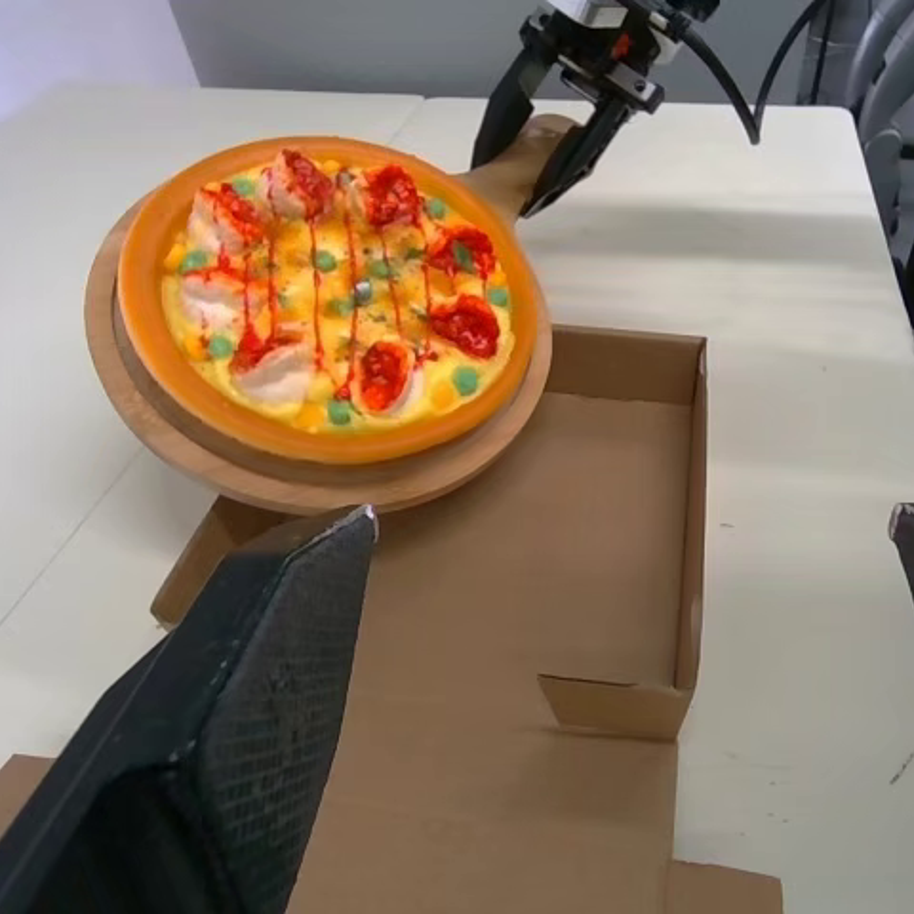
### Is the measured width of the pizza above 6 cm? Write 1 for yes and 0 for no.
1

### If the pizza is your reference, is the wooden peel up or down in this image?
down

